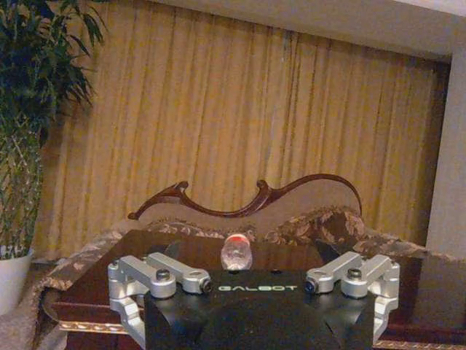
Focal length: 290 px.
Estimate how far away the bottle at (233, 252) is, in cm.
62.7
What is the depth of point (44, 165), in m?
2.314
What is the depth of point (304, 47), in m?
2.642
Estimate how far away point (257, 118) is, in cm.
258.0
